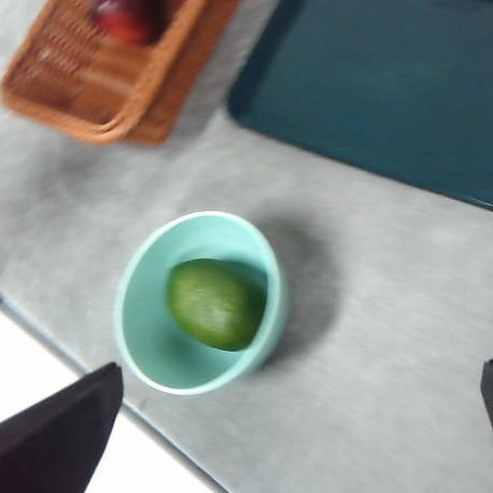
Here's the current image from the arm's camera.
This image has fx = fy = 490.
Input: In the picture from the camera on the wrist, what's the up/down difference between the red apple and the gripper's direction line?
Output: up by 0.111 m
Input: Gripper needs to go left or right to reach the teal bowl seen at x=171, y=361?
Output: left
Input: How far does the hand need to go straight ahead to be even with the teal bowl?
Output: 0.179 m
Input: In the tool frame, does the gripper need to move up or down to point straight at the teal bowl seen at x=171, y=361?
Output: down
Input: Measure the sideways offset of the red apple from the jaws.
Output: left by 0.151 m
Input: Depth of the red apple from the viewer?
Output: 0.433 m
